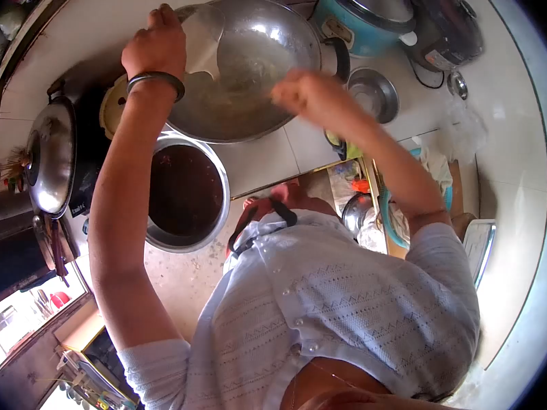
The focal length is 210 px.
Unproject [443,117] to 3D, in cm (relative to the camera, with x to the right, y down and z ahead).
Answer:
(66.1, -32.8, 55.2)

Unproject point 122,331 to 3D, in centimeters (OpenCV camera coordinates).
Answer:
(-16.3, 14.3, 15.5)

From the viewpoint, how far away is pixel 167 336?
7.61 inches

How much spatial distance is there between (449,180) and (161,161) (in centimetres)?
84.7

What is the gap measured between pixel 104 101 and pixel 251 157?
0.495 meters

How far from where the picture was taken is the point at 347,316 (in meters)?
0.177

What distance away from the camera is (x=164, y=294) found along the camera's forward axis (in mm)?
1590

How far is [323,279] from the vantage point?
21.0 centimetres

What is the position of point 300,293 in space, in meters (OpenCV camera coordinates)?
(0.030, 0.094, 0.211)

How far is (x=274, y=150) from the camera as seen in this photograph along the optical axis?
545 mm

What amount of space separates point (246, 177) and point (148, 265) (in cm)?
161.9

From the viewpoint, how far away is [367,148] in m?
0.252

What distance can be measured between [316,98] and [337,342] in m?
0.272

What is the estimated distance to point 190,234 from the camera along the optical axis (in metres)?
0.533

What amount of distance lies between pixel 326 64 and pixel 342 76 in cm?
3.8

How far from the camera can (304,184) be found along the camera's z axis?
1.460m

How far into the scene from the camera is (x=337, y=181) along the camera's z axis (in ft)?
4.570
